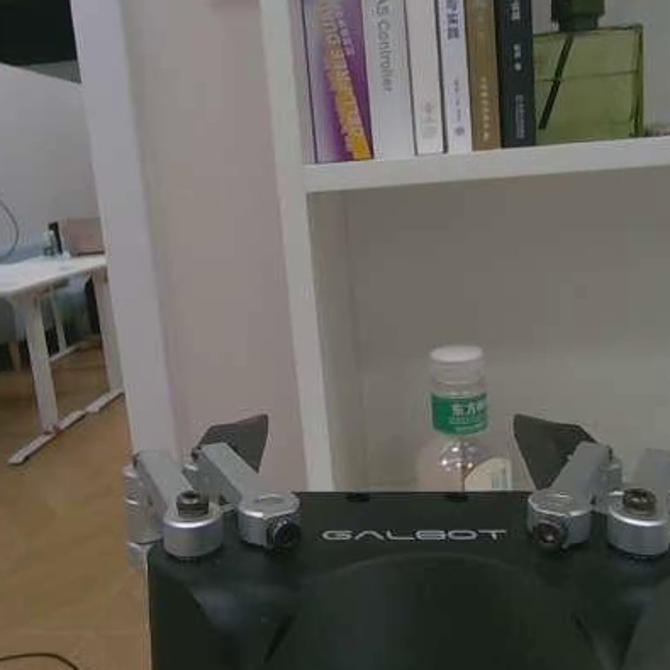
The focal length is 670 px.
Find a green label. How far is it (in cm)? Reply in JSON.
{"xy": [460, 416], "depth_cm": 47.4}
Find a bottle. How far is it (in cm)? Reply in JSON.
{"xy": [455, 462], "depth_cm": 47.6}
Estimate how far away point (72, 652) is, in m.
1.603
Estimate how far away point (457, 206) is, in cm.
66.8
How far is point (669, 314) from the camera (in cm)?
67.0
